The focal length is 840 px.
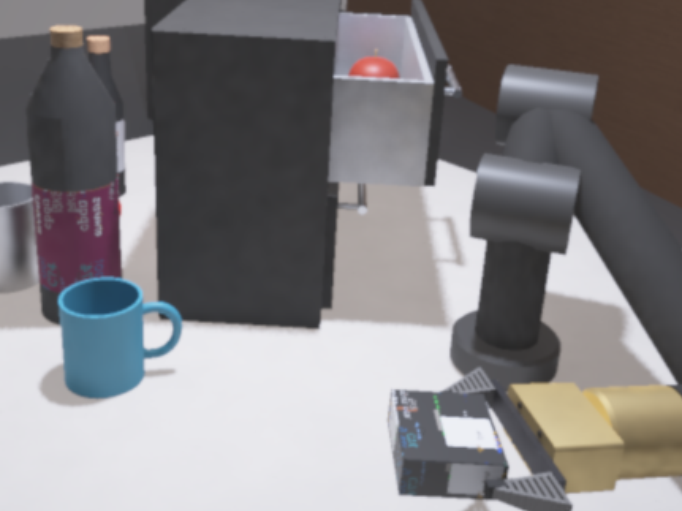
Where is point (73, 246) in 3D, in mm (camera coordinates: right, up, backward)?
(-275, 10, -860)

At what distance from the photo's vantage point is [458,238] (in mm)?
1161

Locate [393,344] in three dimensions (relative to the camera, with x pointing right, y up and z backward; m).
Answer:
(0.056, -0.093, -0.908)

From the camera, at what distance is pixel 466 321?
0.889 meters

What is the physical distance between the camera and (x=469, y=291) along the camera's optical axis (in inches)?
40.27

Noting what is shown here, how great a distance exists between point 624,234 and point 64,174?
0.533 m

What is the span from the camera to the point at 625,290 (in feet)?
2.398

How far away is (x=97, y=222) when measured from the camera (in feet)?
2.824

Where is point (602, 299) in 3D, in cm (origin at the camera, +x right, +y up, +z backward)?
(31.5, -5.2, -102.4)

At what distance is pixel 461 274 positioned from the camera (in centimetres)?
106.3

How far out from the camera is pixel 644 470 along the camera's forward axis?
0.607m

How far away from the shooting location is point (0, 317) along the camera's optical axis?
2.989 feet

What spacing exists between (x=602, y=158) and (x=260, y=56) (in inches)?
13.31

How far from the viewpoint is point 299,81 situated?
2.637 ft

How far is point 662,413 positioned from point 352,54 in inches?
28.54
